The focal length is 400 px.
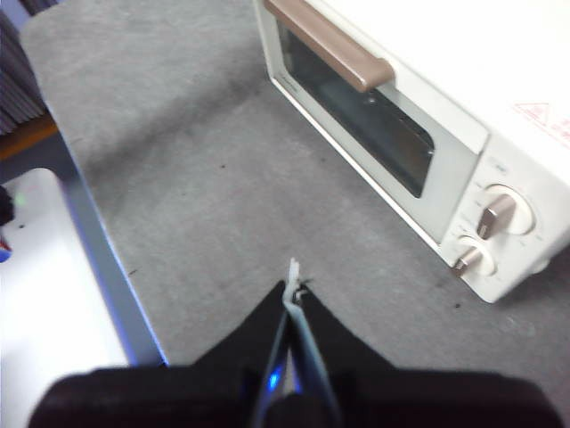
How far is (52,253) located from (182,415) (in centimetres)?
48.3

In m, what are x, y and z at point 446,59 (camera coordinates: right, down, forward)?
(0.096, -0.096, 0.252)

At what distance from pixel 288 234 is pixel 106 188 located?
0.236 metres

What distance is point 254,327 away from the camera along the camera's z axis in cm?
9.6

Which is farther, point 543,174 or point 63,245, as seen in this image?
point 63,245

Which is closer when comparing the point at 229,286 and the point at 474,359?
the point at 474,359

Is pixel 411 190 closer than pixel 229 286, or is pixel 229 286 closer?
pixel 411 190

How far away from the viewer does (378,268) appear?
1.337ft

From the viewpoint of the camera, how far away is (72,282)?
1.440 feet

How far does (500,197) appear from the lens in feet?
0.813

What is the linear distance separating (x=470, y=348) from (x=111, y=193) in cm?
42.5

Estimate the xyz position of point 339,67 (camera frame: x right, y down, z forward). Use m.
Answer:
(0.033, -0.100, 0.276)

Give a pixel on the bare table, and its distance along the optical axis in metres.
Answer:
(177,177), 0.490 metres

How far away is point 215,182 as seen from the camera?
48.0 centimetres

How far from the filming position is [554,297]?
0.374 m

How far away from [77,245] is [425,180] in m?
0.384

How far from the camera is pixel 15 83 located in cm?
151.3

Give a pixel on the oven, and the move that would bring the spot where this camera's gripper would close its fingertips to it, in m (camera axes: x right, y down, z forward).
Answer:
[419, 116], offset (0.088, -0.092, 0.144)

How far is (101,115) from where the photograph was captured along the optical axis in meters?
0.556
